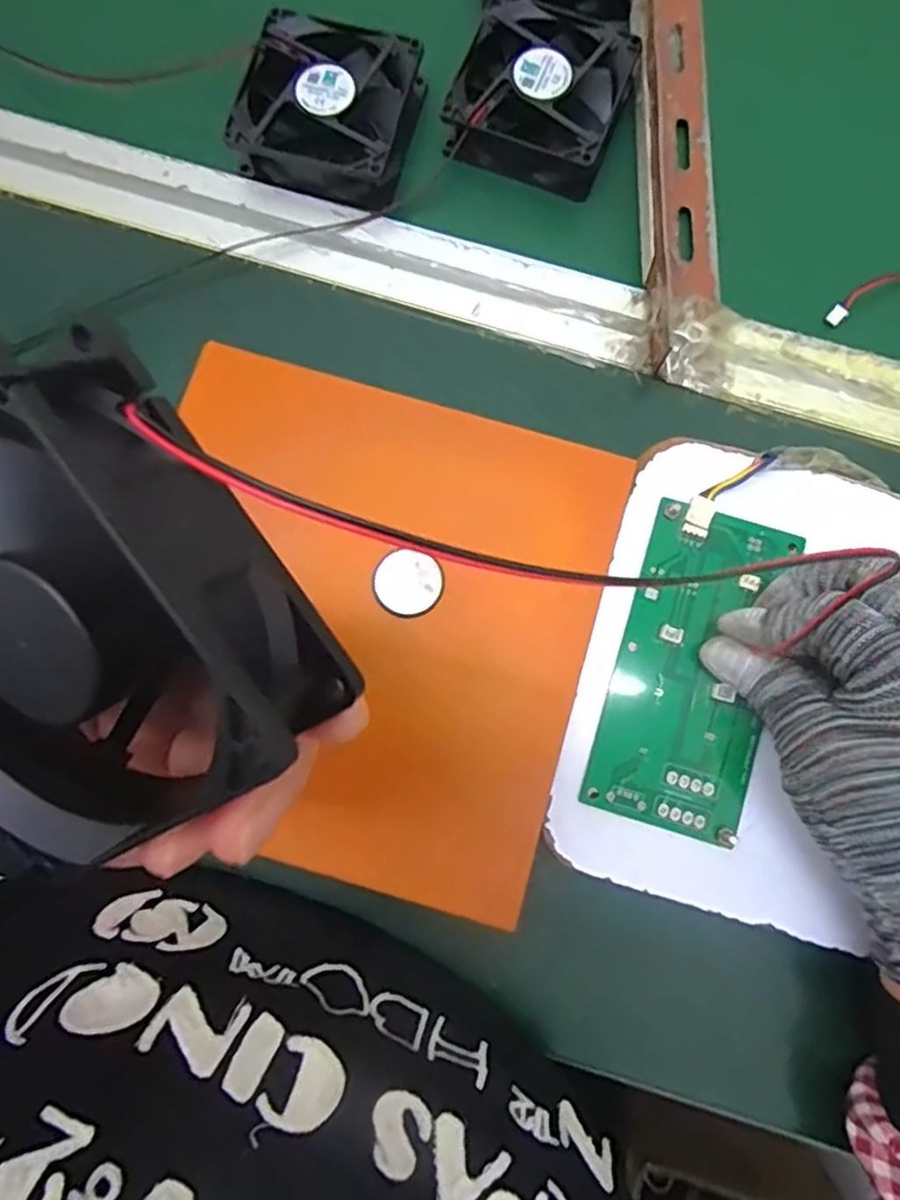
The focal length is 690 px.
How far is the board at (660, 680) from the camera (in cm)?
29.1
